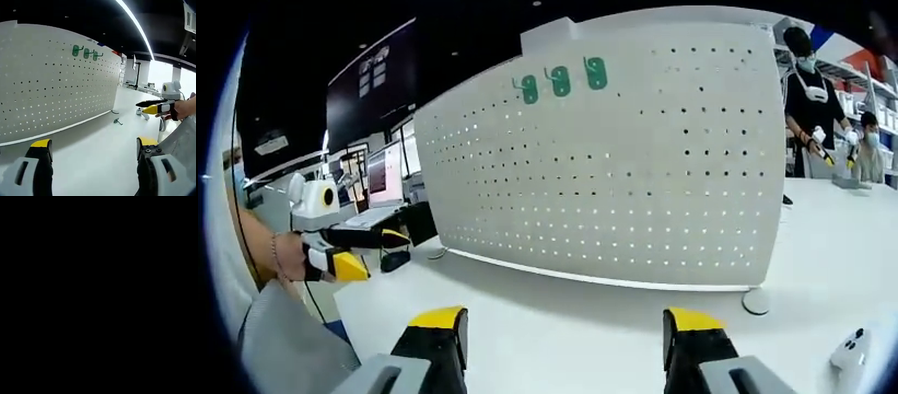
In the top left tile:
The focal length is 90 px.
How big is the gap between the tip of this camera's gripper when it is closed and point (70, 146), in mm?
190

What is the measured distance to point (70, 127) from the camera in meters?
0.354

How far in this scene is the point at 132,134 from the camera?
35.4 cm

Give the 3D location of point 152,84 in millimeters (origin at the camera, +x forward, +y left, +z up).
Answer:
(3430, -2554, 647)

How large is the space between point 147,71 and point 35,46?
19.147ft

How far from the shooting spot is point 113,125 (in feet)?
1.383

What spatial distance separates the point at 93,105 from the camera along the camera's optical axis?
0.436 meters

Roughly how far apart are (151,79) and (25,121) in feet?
19.313

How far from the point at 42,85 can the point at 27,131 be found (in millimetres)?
171

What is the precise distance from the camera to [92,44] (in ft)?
1.037

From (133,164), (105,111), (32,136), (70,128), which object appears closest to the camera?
(133,164)

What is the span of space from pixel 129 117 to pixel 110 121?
0.529 feet

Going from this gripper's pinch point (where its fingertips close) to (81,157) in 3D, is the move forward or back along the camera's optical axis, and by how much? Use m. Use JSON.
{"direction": "forward", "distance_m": 0.094}

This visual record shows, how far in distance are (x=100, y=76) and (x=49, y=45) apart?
274 mm

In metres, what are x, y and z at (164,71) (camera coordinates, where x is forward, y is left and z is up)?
(4.108, -4.204, 1.707)

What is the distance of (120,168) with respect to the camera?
0.614 feet

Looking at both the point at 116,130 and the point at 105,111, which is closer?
the point at 116,130

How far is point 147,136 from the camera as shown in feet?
1.125

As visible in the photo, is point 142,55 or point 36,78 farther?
point 142,55

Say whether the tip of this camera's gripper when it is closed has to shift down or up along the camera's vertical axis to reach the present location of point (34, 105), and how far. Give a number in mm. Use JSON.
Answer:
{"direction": "up", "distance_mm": 30}

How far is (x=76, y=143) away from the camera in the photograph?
272 millimetres

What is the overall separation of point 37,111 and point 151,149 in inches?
11.93

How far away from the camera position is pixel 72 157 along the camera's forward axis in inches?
8.17

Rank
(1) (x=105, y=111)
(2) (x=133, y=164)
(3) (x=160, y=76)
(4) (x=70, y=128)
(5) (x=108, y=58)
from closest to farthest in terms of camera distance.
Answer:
1. (2) (x=133, y=164)
2. (4) (x=70, y=128)
3. (5) (x=108, y=58)
4. (1) (x=105, y=111)
5. (3) (x=160, y=76)

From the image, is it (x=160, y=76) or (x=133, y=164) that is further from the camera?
(x=160, y=76)

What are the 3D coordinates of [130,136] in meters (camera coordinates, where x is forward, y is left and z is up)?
(0.345, -0.147, -0.171)

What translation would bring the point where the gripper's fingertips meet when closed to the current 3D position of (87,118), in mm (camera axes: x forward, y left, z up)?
(310, 43, -53)
